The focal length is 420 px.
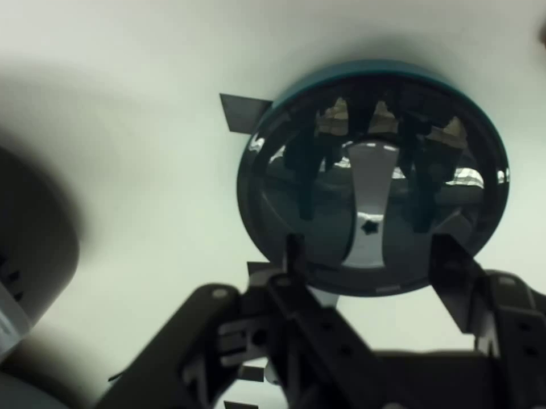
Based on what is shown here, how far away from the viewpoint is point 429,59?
0.556 feet

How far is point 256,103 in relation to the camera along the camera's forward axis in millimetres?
191

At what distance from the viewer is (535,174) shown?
0.191m

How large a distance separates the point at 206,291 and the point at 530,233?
6.99 inches

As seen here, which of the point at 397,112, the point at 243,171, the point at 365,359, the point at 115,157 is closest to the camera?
the point at 365,359

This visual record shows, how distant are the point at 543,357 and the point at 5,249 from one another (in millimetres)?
192

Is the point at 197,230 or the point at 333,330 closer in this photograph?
the point at 333,330

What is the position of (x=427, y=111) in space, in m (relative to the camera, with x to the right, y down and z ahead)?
(0.058, -0.035, 0.153)

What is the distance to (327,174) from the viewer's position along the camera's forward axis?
172 millimetres

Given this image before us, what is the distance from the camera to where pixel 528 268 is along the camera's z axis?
8.81 inches

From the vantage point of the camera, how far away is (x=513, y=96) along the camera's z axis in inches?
6.79

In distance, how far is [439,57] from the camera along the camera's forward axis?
0.168m

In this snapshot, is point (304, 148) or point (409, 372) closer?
point (409, 372)

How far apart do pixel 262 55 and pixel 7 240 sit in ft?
0.437

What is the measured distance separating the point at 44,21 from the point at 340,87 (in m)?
0.130

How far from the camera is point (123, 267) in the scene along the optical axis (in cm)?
26.5

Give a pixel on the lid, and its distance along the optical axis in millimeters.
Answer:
[321,193], 177 millimeters

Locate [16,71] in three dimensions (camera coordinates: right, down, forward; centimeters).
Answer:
(-11.7, -6.1, 19.6)
